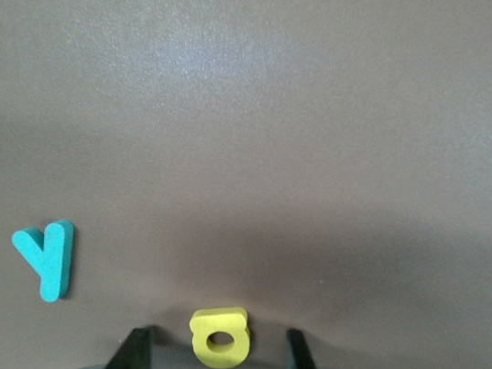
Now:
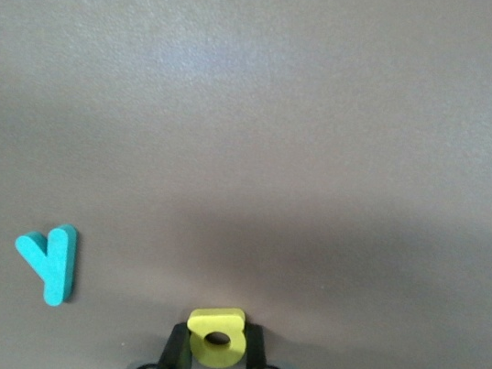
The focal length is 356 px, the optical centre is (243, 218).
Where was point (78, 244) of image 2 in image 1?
[75, 239]
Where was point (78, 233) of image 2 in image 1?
[75, 229]
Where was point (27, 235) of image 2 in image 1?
[23, 231]
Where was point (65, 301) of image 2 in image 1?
[61, 298]
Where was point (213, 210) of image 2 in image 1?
[209, 204]
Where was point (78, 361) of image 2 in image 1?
[75, 357]
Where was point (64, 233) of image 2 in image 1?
[61, 228]
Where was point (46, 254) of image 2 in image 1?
[42, 249]
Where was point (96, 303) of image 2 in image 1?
[93, 299]
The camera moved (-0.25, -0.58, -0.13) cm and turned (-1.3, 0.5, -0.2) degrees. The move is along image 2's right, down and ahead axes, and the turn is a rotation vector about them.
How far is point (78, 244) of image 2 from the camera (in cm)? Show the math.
Same point in image 1: (75, 239)
Lens distortion: small
Corrected for the turn = (75, 239) rotated by (1.3, -0.5, 0.2) degrees = (71, 230)
Shift in y = 230 − 244 = -14 px
Pixels from centre = 230 − 218 = 12 px
Depth = (focal length × move down − pixels from centre × move ahead) / shift = (356 × (-0.58) − 12 × (-0.13)) / (-14) = (-206.48 − (-1.56)) / (-14) = -204.92 / (-14) = 14.6 cm
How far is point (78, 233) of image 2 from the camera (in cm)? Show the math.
Same point in image 1: (75, 229)
Lens distortion: small
Corrected for the turn = (75, 229) rotated by (1.3, -0.5, 0.2) degrees = (71, 220)
Shift in y = 220 − 233 = -13 px
Pixels from centre = 220 − 218 = 2 px
Depth = (focal length × move down − pixels from centre × move ahead) / shift = (356 × (-0.58) − 2 × (-0.13)) / (-13) = (-206.48 − (-0.26)) / (-13) = -206.22 / (-13) = 15.9 cm
